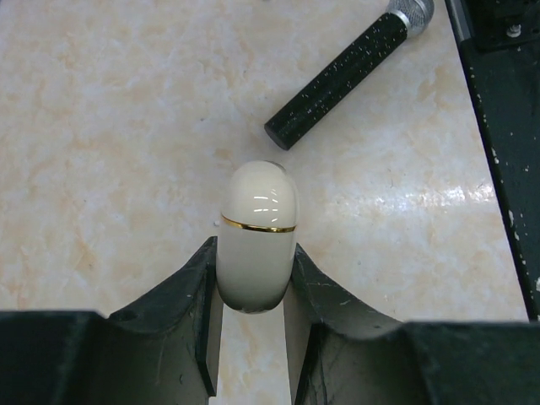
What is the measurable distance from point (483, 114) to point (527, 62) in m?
0.07

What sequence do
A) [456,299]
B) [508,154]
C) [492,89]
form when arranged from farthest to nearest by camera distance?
1. [492,89]
2. [508,154]
3. [456,299]

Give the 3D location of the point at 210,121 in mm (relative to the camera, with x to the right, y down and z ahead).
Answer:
(-75, -100, 452)

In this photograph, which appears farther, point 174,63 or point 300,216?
point 174,63

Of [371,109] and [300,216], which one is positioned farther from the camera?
[371,109]

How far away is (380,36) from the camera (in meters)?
0.40

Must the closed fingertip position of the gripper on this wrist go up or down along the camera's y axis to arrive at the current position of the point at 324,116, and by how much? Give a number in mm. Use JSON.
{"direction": "up", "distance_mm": 117}

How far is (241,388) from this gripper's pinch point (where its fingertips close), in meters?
0.25

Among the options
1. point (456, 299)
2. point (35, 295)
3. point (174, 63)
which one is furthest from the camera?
point (174, 63)

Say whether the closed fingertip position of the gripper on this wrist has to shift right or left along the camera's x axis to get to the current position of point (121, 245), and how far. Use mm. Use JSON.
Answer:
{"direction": "left", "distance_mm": 168}

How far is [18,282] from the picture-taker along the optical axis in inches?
16.88

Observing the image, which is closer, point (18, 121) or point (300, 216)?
point (300, 216)

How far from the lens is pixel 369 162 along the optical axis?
0.39 meters

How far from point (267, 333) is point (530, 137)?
1.058ft

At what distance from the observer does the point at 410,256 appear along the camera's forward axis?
0.35m

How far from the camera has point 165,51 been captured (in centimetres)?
50.8

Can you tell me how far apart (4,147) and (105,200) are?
209 millimetres

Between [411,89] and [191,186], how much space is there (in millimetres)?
273

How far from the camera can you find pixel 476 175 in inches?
14.46

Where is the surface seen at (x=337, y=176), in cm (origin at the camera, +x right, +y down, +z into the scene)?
(7.2, -2.8, 39.5)

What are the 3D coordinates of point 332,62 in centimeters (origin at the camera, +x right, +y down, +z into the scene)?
(6.9, -15.5, 40.6)

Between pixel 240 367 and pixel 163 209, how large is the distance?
193 millimetres

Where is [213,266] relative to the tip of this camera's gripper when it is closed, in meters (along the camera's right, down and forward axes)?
(-0.010, 0.000, -0.037)

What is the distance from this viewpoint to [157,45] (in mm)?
515

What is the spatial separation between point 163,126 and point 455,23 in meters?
0.37

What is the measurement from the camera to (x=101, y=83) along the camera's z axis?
1.678 feet

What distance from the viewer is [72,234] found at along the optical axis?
43.6 centimetres
